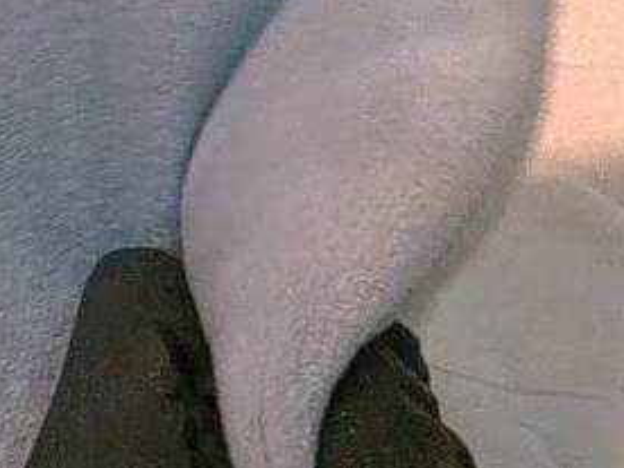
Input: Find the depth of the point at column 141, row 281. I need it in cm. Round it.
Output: 8cm, roughly.
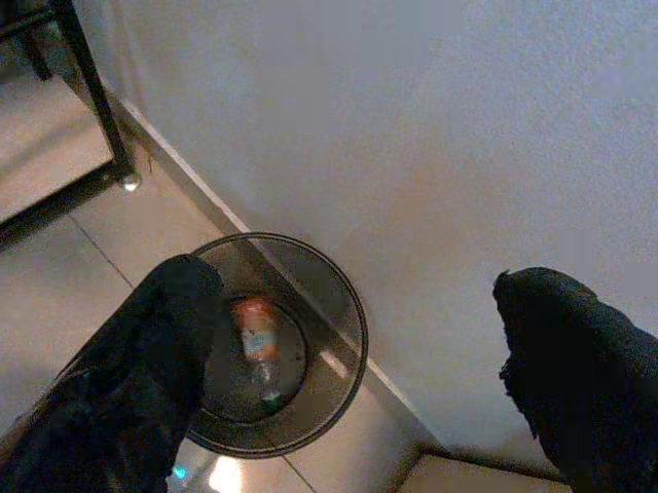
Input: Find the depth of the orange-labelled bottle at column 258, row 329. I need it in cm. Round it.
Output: 72cm, roughly.
